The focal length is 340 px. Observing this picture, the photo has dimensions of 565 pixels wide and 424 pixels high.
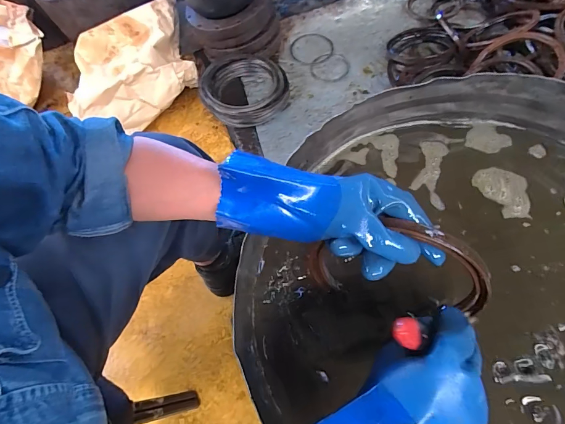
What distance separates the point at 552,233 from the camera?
0.457 m

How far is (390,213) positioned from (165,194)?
0.218 m

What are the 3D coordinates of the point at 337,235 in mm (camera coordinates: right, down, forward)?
(52, 22, 325)

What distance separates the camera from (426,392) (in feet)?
0.873

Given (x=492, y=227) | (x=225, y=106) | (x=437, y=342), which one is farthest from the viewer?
(x=225, y=106)

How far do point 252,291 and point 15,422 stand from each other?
0.293 meters

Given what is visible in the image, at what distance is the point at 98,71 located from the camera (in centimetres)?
88.1

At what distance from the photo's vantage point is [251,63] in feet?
3.116

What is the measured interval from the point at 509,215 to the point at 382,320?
0.766 ft

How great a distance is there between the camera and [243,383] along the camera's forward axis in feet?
2.280

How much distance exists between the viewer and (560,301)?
0.423 metres

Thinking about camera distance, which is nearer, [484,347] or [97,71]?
[484,347]

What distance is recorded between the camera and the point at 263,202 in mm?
326

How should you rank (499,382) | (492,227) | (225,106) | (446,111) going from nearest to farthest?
(499,382), (492,227), (446,111), (225,106)

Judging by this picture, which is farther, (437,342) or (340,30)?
(340,30)

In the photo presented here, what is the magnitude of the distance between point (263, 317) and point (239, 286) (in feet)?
0.173

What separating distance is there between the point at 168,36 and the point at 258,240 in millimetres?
786

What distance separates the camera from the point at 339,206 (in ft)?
1.044

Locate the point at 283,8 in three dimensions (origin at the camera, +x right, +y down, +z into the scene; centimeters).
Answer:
(0.3, -65.5, 110.9)

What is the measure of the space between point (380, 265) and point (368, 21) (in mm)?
996

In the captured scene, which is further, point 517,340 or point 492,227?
point 492,227

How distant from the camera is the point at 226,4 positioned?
2.899 feet

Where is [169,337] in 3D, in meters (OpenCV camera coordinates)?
(-0.249, 0.278, 0.761)
